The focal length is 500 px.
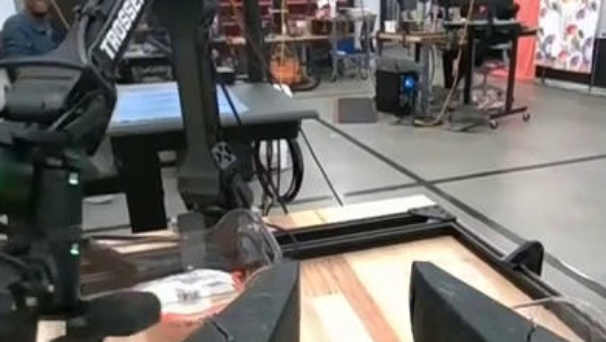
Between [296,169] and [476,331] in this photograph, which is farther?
[296,169]

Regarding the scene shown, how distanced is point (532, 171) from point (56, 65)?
4168mm

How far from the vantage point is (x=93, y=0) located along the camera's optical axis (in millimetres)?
483

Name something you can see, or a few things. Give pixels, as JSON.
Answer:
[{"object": "person", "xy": [37, 11]}]

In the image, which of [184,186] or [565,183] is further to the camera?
[565,183]

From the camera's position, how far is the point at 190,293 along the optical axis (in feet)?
1.943

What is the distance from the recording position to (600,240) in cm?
286.4

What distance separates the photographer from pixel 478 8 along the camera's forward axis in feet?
17.460

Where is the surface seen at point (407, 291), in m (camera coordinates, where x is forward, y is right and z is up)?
(0.681, 0.146, -0.168)

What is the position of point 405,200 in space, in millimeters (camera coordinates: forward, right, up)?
(996, 208, -60)

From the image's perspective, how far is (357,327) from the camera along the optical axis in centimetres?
61.0

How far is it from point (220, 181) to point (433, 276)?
0.612 m

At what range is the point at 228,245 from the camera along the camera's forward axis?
736mm

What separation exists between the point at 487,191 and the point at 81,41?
3595 mm

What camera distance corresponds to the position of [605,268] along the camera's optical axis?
2.562 m

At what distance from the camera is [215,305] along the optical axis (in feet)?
1.914

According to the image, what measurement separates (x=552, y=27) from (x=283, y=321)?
7.342 m

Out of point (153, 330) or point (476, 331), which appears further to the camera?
point (153, 330)
